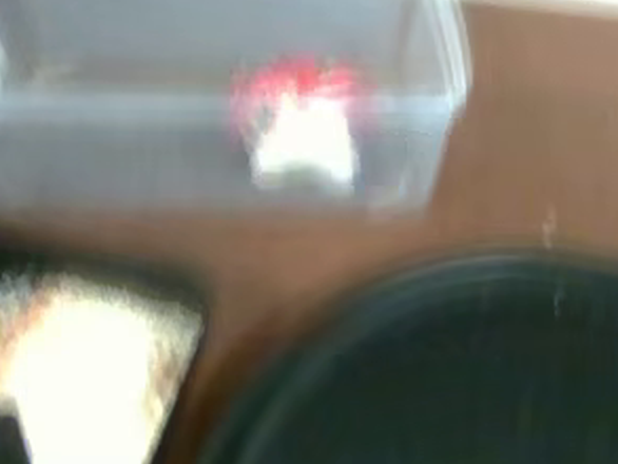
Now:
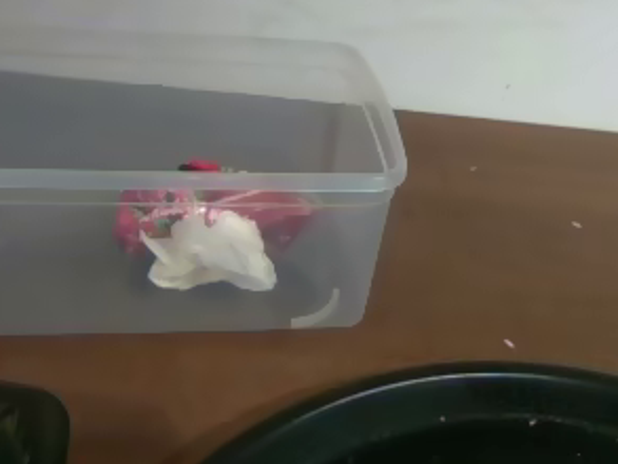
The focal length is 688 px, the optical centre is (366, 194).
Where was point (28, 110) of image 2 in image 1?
[137, 5]
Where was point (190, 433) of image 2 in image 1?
[291, 291]
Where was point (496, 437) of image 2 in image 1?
[528, 305]
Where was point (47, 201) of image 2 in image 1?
[178, 116]
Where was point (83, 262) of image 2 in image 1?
[204, 159]
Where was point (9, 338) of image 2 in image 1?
[147, 211]
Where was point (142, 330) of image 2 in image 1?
[249, 207]
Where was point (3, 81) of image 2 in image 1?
out of view
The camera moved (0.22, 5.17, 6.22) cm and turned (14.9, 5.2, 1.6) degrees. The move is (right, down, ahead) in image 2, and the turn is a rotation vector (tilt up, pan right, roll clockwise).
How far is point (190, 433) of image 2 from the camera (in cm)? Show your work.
Same point in image 1: (291, 291)
Lens distortion: small
Without the rotation = (291, 291) rotated by (-14.9, -5.2, -1.6) degrees = (224, 491)
Disparity in y = 491 - 433 = 58 px
Pixels from centre = 491 - 194 = 297 px
Depth = (focal length × move down - pixels from centre × move ahead) / disparity = (688 × 5.17 - 297 × 6.22) / 58 = (3556.96 - 1847.34) / 58 = 1709.62 / 58 = 29.5 cm
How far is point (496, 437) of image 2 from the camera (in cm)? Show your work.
Same point in image 1: (528, 305)
Lens distortion: small
Without the rotation = (528, 305) rotated by (-14.9, -5.2, -1.6) degrees = (479, 493)
Disparity in y = 493 - 437 = 56 px
Pixels from centre = 493 - 194 = 299 px
Depth = (focal length × move down - pixels from centre × move ahead) / disparity = (688 × 5.17 - 299 × 6.22) / 56 = (3556.96 - 1859.78) / 56 = 1697.18 / 56 = 30.3 cm
